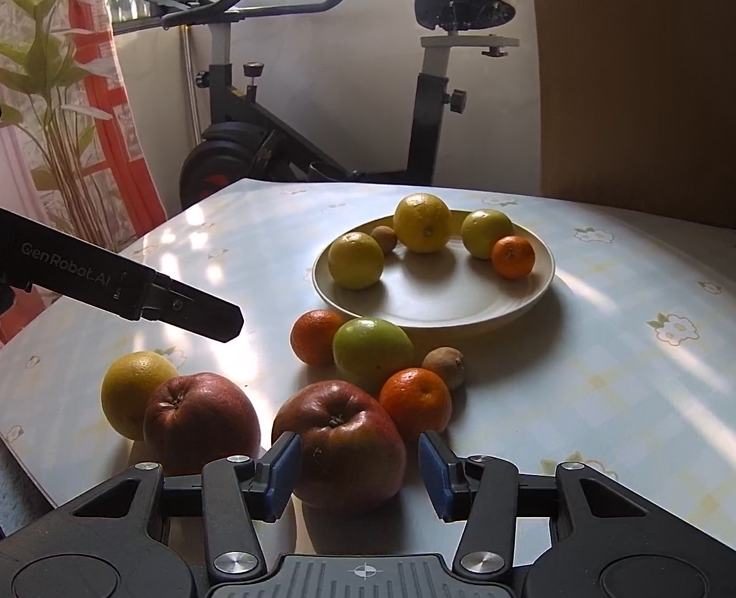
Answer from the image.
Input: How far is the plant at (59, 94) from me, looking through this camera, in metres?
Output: approx. 0.633 meters
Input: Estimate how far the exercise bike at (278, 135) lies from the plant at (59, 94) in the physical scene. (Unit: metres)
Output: approx. 0.568 meters
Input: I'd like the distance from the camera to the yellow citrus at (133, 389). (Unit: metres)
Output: approx. 0.213 meters
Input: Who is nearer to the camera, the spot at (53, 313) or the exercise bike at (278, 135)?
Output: the spot at (53, 313)
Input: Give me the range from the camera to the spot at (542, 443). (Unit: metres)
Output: approx. 0.205 meters
